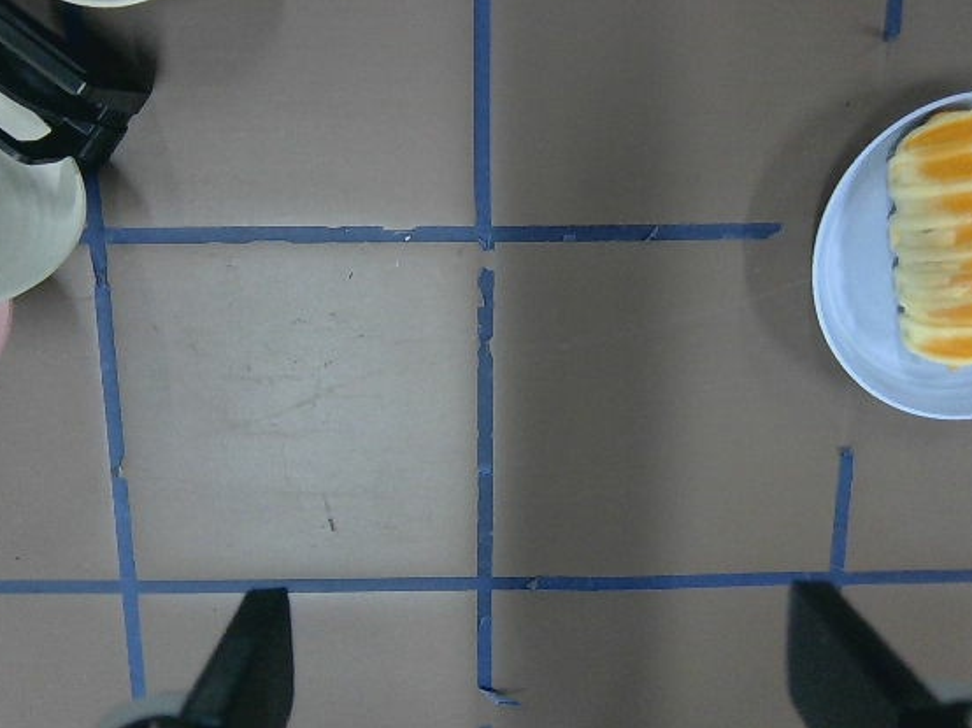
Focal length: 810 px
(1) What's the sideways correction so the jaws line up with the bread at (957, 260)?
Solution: right 10.5 in
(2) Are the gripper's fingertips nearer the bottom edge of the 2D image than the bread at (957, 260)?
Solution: yes
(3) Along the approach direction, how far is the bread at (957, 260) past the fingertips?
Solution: 12.5 in
